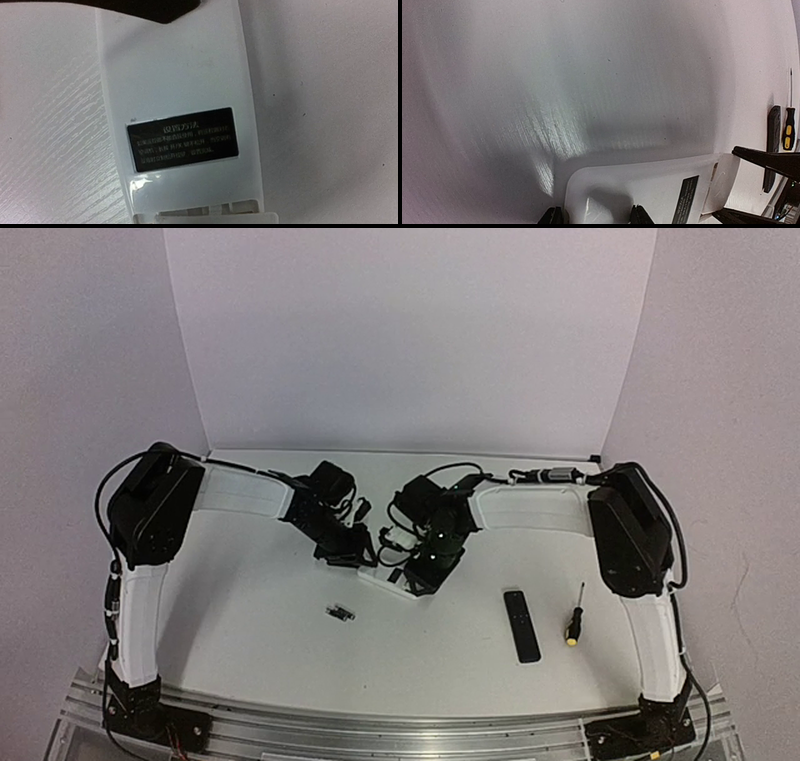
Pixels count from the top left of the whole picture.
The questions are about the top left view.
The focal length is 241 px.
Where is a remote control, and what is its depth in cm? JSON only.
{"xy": [182, 82], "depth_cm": 7.8}
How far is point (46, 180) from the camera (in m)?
0.100
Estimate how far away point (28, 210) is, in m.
0.103
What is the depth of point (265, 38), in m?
0.093
